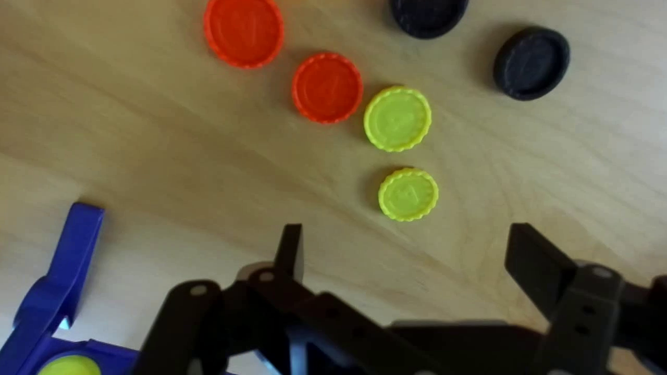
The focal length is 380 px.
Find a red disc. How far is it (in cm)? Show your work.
Pixel: (328, 88)
Opposite edges: (290, 88), (362, 88)
Apparent size = 362 - 290 = 72 px
Physical size ~ 3.2 cm
Distance from the camera = focal length * physical size / apparent size = 380 * 3.2 / 72 = 16.9 cm
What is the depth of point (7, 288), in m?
0.23
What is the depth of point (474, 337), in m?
0.09
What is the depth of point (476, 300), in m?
0.27
